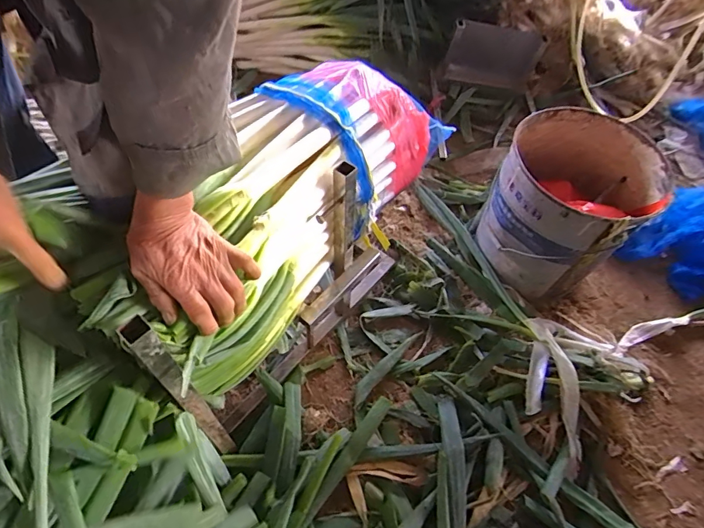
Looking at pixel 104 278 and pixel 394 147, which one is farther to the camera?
pixel 394 147

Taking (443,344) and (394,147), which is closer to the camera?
(394,147)

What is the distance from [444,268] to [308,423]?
1.558ft

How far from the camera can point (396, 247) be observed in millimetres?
1059

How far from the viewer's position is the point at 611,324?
3.262ft

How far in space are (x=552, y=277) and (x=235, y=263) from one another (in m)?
0.720

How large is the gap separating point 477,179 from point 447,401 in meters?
0.701

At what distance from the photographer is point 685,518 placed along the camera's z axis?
75.6 cm

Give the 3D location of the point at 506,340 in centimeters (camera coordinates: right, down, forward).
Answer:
(32.2, 16.0, 92.2)

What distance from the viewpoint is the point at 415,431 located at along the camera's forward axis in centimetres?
81.1

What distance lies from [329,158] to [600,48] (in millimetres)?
1694

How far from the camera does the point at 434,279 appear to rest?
1.016 meters

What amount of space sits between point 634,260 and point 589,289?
0.192m

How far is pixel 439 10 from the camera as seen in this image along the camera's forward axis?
4.539 ft

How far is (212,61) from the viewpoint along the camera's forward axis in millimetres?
320

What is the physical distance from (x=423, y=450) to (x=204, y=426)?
389 millimetres

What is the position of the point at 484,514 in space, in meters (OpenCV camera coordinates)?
(0.219, 0.416, 0.734)

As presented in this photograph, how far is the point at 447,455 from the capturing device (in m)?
0.769

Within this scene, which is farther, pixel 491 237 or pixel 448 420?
pixel 491 237

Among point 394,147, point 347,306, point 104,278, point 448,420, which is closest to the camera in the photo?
point 104,278

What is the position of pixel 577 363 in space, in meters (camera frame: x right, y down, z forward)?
(0.440, 0.195, 0.868)

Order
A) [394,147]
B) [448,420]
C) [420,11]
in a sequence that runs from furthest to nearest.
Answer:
[420,11]
[448,420]
[394,147]

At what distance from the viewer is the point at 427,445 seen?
0.790 meters
